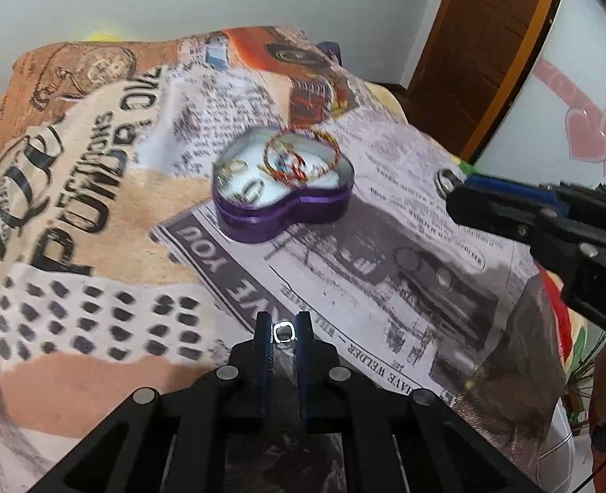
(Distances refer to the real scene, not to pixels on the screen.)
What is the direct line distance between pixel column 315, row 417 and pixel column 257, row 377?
~2.2 centimetres.
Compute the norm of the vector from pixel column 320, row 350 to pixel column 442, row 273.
~12.9 centimetres.
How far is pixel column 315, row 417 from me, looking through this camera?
~6.4 centimetres.
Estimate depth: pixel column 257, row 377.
~7.6 centimetres.
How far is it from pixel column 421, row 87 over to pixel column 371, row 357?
~221.8 centimetres.
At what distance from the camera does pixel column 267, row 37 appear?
~53.0 centimetres.
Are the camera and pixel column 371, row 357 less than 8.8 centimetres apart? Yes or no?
No.
